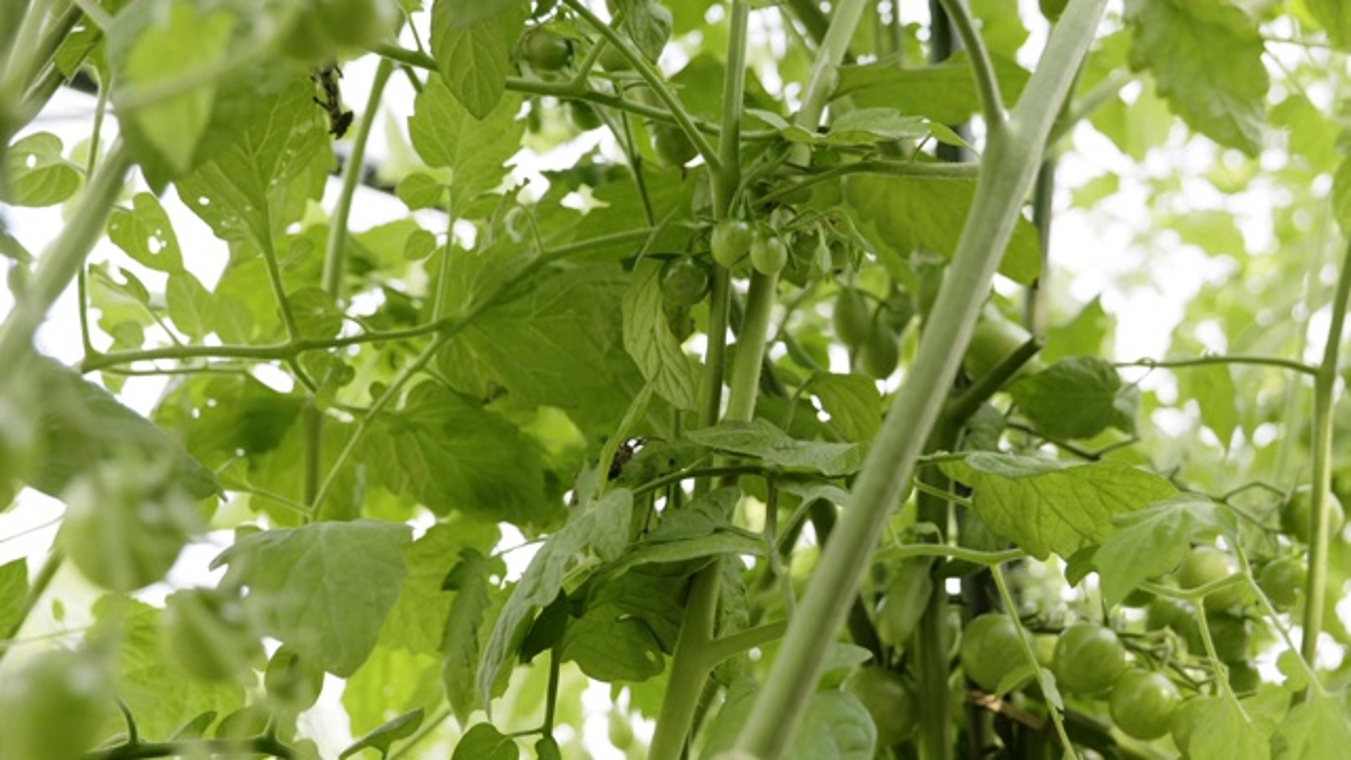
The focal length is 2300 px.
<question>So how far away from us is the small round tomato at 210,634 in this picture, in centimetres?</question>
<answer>45.7</answer>
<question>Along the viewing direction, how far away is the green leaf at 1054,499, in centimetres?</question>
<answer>76.2</answer>
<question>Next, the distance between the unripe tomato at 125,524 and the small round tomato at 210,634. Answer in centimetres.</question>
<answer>2.9</answer>
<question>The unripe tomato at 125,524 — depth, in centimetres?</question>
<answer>44.6</answer>
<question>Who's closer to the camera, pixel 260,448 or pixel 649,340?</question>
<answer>pixel 649,340</answer>
